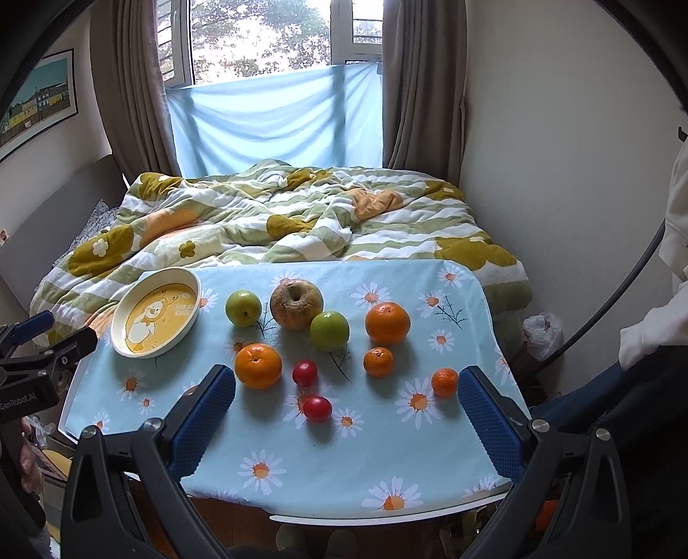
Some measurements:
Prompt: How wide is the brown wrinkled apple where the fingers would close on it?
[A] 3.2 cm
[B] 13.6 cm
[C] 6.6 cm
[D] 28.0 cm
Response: C

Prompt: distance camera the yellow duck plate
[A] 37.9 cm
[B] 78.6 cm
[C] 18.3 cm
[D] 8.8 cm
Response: A

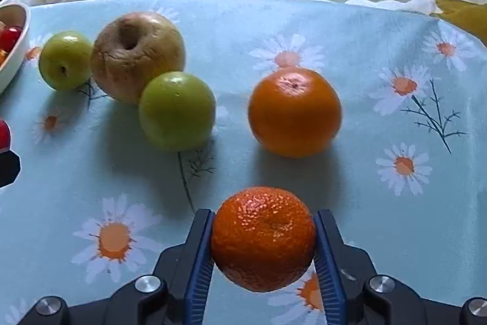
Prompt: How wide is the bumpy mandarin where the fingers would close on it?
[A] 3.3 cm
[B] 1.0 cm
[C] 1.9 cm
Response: A

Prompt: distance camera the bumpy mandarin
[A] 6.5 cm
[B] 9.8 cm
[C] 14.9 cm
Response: B

